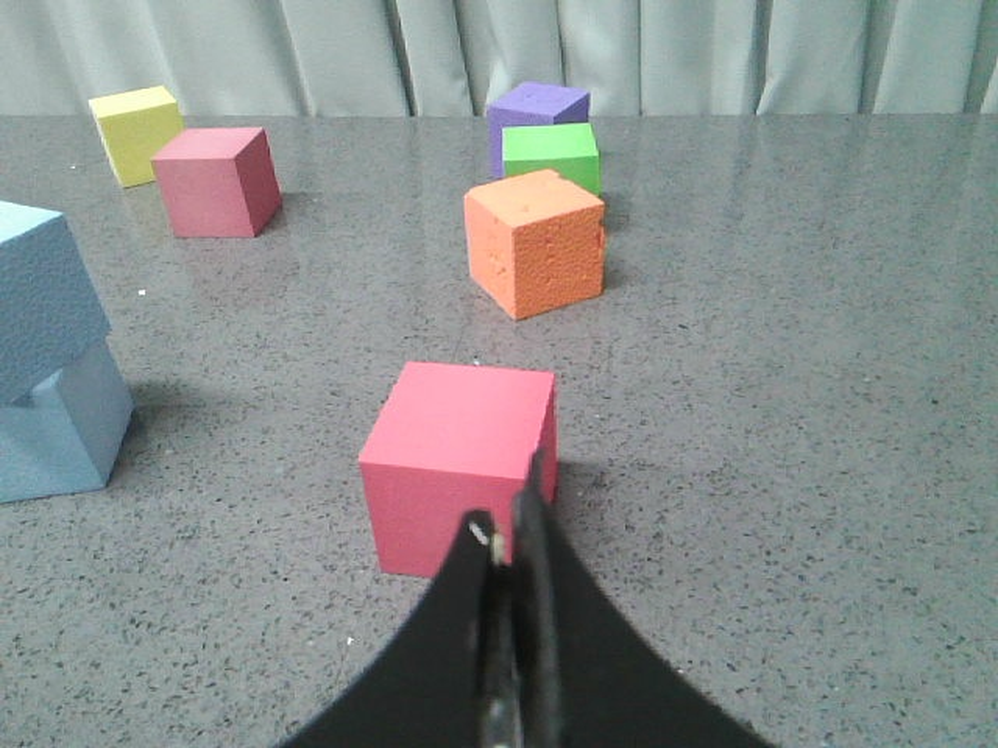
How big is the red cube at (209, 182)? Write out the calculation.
True size: about 8.3 cm
Edge pixels: (158, 182), (276, 182)
Size in pixels = 276 - 158 = 118 px
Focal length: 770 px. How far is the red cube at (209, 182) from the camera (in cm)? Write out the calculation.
Depth = focal length * true size / size in pixels = 770 * 8.3 / 118 = 54.2 cm
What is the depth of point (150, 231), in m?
0.574
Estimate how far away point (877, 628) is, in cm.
27.2
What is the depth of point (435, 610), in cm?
8.4
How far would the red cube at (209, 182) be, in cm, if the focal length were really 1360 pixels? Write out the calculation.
Depth = focal length * true size / size in pixels = 1360 * 8.3 / 118 = 95.7 cm
